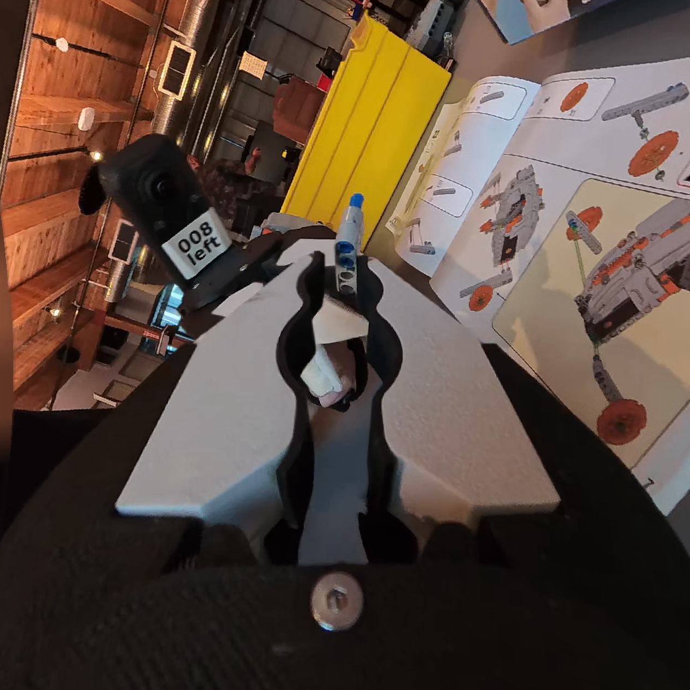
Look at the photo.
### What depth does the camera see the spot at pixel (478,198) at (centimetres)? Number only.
24

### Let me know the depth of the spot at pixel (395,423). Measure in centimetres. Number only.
8

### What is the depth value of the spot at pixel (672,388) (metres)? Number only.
0.12

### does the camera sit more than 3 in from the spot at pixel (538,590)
No.

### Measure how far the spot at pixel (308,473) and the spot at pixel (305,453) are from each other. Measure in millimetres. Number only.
309

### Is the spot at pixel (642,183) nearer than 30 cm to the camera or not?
Yes.

